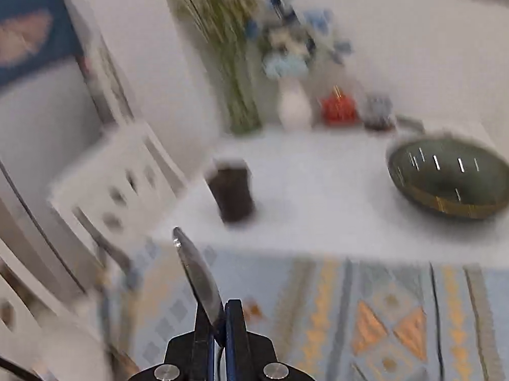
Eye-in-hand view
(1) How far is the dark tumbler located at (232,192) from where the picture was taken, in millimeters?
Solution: Roughly 534 mm.
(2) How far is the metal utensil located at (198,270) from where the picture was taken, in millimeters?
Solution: Roughly 121 mm.
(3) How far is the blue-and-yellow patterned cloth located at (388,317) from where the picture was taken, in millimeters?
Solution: Roughly 346 mm.
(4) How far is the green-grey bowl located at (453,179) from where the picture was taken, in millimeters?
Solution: Roughly 466 mm.
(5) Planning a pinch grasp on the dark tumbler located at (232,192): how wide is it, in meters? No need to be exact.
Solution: Roughly 0.07 m.
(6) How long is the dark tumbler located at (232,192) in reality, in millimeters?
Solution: Roughly 116 mm.
